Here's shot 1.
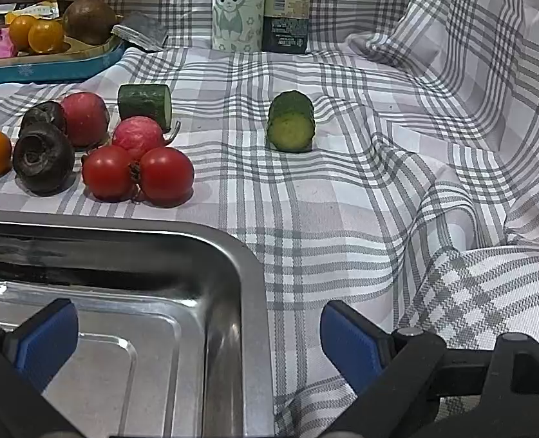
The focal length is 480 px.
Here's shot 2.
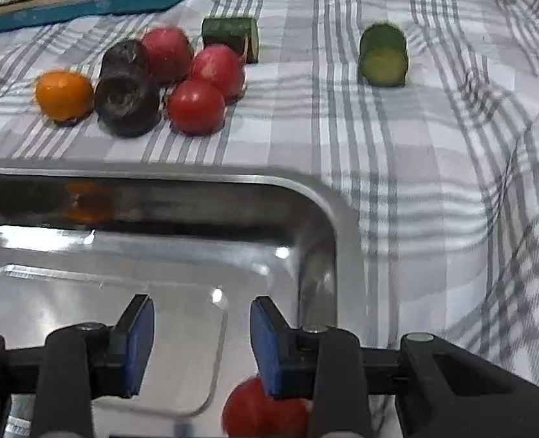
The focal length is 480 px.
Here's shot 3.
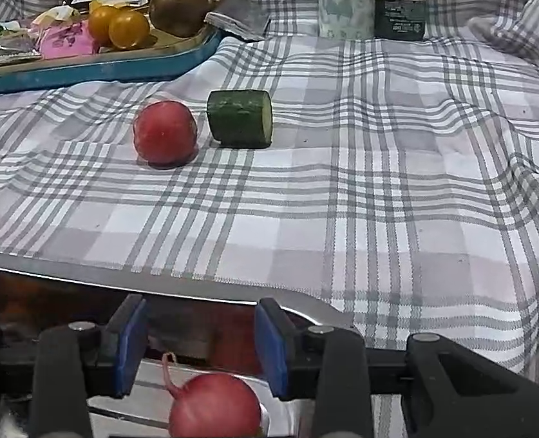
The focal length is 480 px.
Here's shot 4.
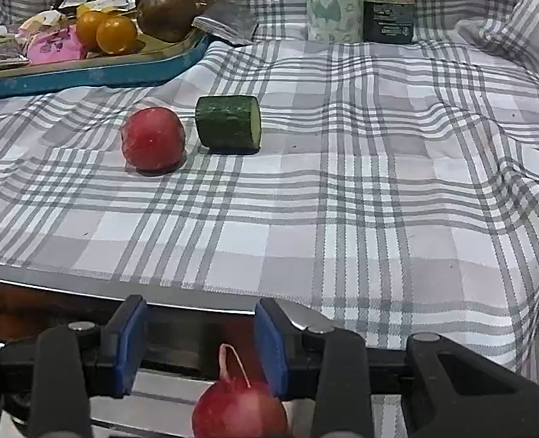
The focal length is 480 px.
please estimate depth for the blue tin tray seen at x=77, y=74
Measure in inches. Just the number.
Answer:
16.2
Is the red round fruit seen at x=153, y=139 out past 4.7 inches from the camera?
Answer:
yes
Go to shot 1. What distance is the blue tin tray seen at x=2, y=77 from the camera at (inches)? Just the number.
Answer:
16.9
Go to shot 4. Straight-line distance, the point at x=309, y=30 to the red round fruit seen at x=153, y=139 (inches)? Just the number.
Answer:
11.6
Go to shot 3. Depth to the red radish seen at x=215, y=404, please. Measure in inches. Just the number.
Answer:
5.6
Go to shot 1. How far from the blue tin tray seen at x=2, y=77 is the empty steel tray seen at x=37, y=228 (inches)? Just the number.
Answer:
11.4
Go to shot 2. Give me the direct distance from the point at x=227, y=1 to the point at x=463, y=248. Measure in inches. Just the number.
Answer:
13.4
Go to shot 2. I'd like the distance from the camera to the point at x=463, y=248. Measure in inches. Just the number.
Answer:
9.0
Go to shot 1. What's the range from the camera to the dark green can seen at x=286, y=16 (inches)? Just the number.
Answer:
21.3
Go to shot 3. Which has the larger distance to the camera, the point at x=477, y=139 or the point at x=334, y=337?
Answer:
point at x=477, y=139
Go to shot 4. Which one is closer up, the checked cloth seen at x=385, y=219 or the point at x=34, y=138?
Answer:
checked cloth seen at x=385, y=219
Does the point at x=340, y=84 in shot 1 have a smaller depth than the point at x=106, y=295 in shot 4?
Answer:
no
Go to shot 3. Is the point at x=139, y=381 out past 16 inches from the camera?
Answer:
no
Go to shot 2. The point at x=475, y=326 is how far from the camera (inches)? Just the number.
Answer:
6.9
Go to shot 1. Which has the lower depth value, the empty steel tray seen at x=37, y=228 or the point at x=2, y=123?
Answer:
empty steel tray seen at x=37, y=228
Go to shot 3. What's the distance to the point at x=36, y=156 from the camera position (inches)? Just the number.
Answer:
12.7
